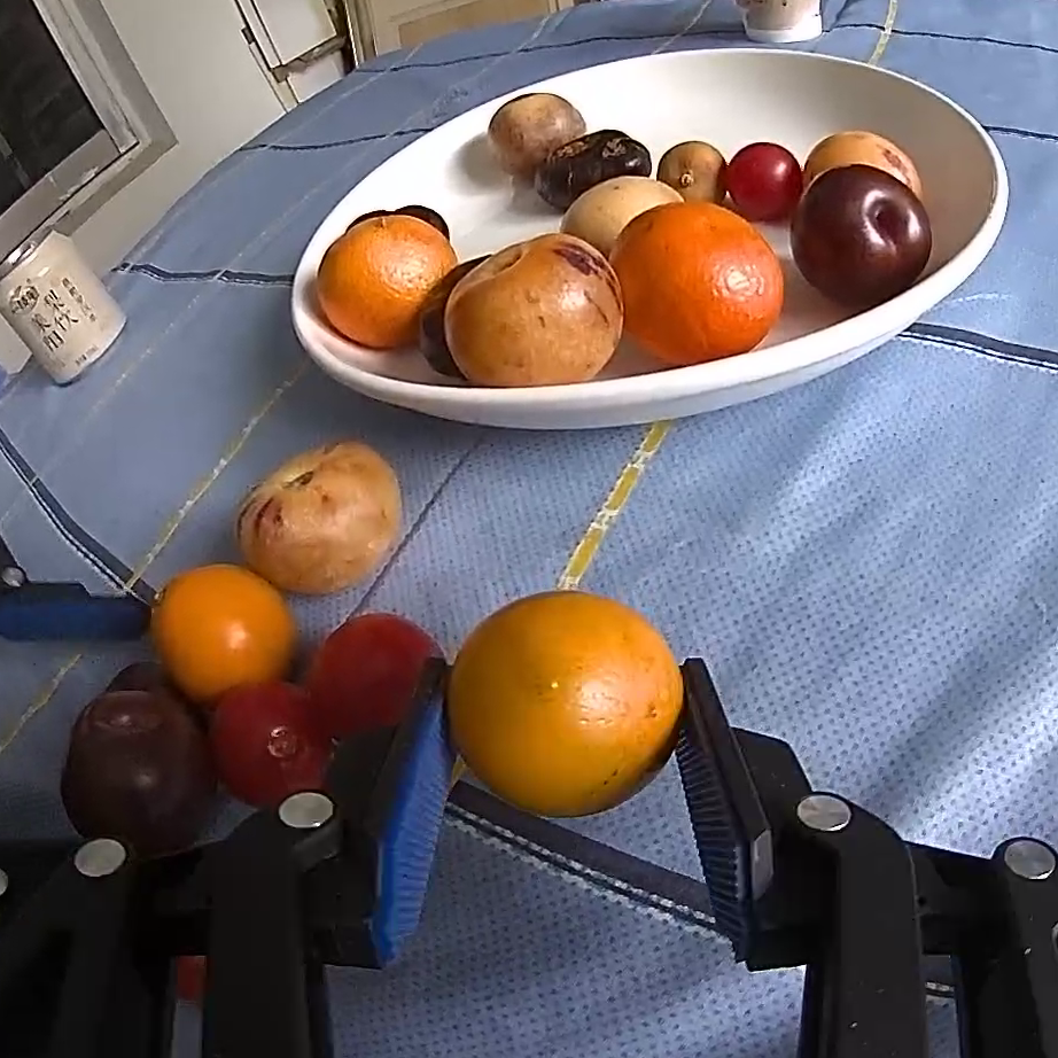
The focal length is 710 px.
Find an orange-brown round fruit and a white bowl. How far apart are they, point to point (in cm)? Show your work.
Orange-brown round fruit: pixel (566, 693), depth: about 9.8 cm
White bowl: pixel (732, 98), depth: about 28.8 cm
Offset in the image plane: about 23.0 cm
Depth offset = 28.8 - 9.8 = 19.0 cm
Straight-line distance = sqrt(offset in the image plane^2 + depth offset^2) = sqrt(23.0^2 + 19.0^2) = 29.8 cm
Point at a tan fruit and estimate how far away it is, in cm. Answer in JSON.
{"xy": [318, 522], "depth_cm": 16.8}
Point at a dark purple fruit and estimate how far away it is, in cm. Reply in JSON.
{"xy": [860, 223], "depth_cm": 16.3}
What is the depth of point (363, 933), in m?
0.06
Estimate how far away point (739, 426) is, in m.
0.19
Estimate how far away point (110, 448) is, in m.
0.29
